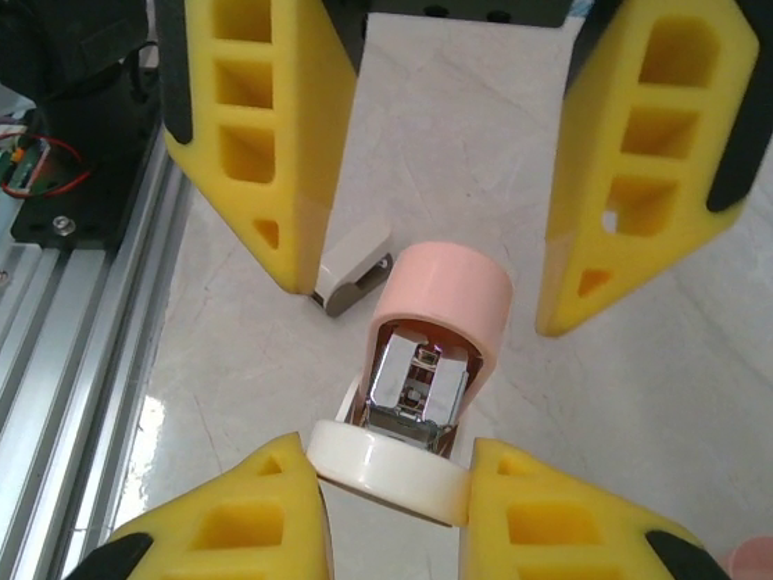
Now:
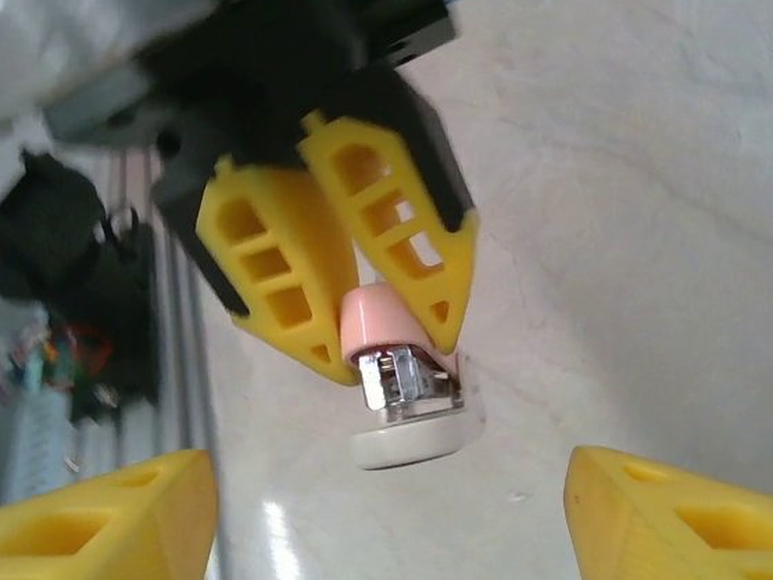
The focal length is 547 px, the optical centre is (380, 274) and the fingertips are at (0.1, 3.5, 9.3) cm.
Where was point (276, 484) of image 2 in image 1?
[206, 384]
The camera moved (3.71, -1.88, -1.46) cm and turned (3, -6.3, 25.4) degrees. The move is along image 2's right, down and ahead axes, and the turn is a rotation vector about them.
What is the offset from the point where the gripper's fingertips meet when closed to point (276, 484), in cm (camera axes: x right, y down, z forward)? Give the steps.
Match in image 1: (206, 384)
Lens distortion: small
Without the rotation = (206, 384) rotated by (-3, 6.3, -25.4) degrees = (335, 461)
Disparity in x = 335 - 276 = 59 px
Pixels from centre = 335 - 380 = -45 px
Depth = (focal length × move right - pixels from centre × move ahead) / disparity = (547 × 3.71 - (-45) × (-1.46)) / 59 = (2029.37 - 65.7) / 59 = 1963.67 / 59 = 33.3 cm
Right of the camera ≈ -6.3 cm
Down from the camera ≈ 12.9 cm
Offset = (right, down, depth) - fingertips = (-6.3, 12.9, 33.3) - (0.1, 3.5, 9.3) = (-6.4, 9.4, 24.0) cm
Would the fingertips close on that exact spot? no
